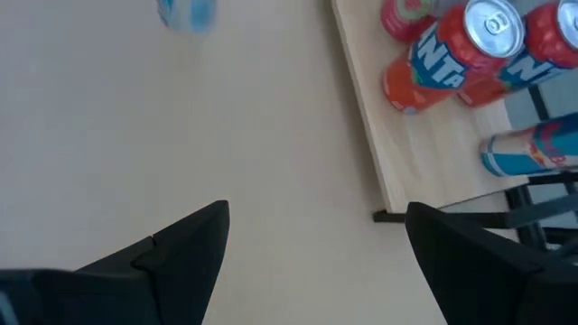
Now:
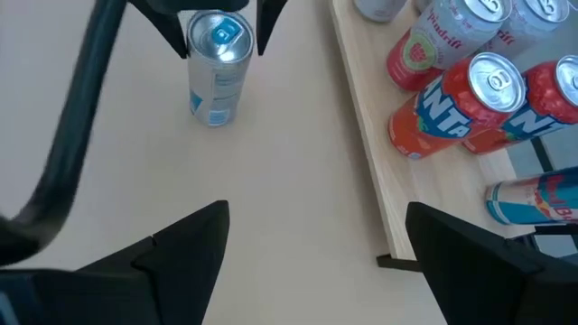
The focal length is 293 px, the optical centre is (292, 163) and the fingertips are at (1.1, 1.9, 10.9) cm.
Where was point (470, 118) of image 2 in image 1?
[465, 66]
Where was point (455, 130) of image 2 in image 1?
[450, 80]
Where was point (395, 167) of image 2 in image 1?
[389, 123]
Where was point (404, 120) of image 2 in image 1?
[398, 73]
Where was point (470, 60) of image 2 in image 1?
[467, 4]
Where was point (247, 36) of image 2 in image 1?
out of view
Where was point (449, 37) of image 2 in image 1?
out of view
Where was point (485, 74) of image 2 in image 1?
[482, 18]
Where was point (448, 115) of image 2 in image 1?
[443, 63]
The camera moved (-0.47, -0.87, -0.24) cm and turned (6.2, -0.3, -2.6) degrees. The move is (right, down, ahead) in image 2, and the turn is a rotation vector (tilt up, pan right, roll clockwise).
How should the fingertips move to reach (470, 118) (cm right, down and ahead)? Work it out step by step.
Match in image 1: (465, 66)
Lens distortion: small, but the shift is too small to rely on once the turn is undone
Depth ≈ 24.4 cm
Right of the camera = (x − centre x) × depth ÷ focal length = (470 − 292) × 24.4 ÷ 293 = 14.8 cm
Down from the camera = (y − centre y) × depth ÷ focal length = (118 − 163) × 24.4 ÷ 293 = -3.7 cm
From the fingertips = (right, down, depth) − fingertips = (14.8, -3.7, 24.4) − (1.1, 1.9, 10.9) = (13.7, -5.6, 13.5) cm
Between the fingers? no
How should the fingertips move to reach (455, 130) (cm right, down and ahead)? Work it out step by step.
Match in image 1: (450, 80)
Lens distortion: small
Without the rotation = (450, 80) rotated by (-6.2, 0.3, 2.6) degrees = (451, 120)
Disparity in y = 120 − 130 = -10 px
Pixels from centre = 120 − 163 = -43 px
Depth = (focal length × move down − pixels from centre × move ahead) ÷ disparity = (293 × (-0.87) − (-43) × (-0.24)) ÷ (-10) = (-254.91 − 10.32) ÷ (-10) = -265.23 ÷ (-10) = 26.5 cm
Right of the camera ≈ 14.9 cm
Down from the camera ≈ -3.0 cm
From the fingertips = (right, down, depth) − fingertips = (14.9, -3.0, 26.5) − (1.1, 1.9, 10.9) = (13.8, -4.9, 15.6) cm
Between the fingers? no
